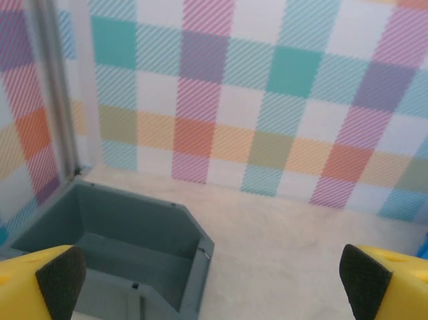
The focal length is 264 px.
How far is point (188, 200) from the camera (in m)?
0.592
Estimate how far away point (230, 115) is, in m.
0.557
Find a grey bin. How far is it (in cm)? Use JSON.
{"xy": [120, 247], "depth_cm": 46.5}
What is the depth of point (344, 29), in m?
0.453
